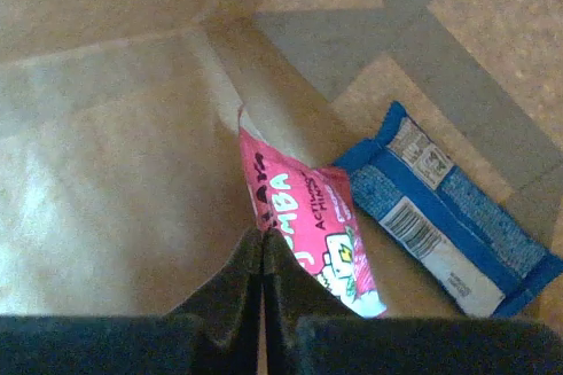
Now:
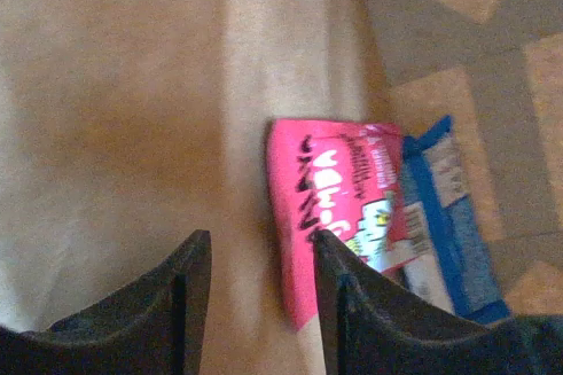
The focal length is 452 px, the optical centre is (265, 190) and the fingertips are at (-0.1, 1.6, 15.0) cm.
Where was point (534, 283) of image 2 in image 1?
out of view
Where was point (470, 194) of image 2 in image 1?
[456, 164]
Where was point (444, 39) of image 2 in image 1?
[355, 37]
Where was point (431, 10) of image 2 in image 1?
[330, 19]
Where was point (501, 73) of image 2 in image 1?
[423, 40]
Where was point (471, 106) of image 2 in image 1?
[412, 83]
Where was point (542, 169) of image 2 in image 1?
[512, 107]
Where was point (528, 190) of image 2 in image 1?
[510, 135]
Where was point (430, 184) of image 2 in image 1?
[410, 173]
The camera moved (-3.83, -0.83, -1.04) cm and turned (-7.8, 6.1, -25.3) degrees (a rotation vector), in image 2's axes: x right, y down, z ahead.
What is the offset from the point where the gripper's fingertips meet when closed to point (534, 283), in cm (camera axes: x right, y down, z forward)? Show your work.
In image 1: out of view, so can't triangulate
Depth ≈ 26.0 cm
Right of the camera ≈ 15.7 cm
Down from the camera ≈ 5.4 cm
From the fingertips = (right, down, depth) - fingertips = (15.7, 5.4, 26.0) - (-0.1, 1.6, 15.0) = (15.8, 3.8, 11.0) cm
Between the fingers? no
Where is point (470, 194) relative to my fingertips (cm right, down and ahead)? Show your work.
In image 1: (456, 164)
Lens distortion: small
Without the rotation = (456, 164) rotated by (7.8, -6.1, 25.3) degrees = (410, 177)
Shift in x = 410 - 470 = -60 px
Pixels from centre = 410 - 265 = 145 px
Depth = (focal length * move right - pixels from centre * move ahead) / shift = (452 * (-3.83) - 145 * (-1.04)) / (-60) = (-1731.16 - (-150.8)) / (-60) = -1580.36 / (-60) = 26.3 cm
Right of the camera = (x - centre x) * depth / focal length = (470 - 265) * 26.3 / 452 = 11.9 cm
Down from the camera = (y - centre y) * depth / focal length = (194 - 190) * 26.3 / 452 = 0.2 cm
From the fingertips = (right, down, depth) - fingertips = (11.9, 0.2, 26.3) - (-0.1, 1.6, 15.0) = (12.0, -1.4, 11.3) cm
Between the fingers? no
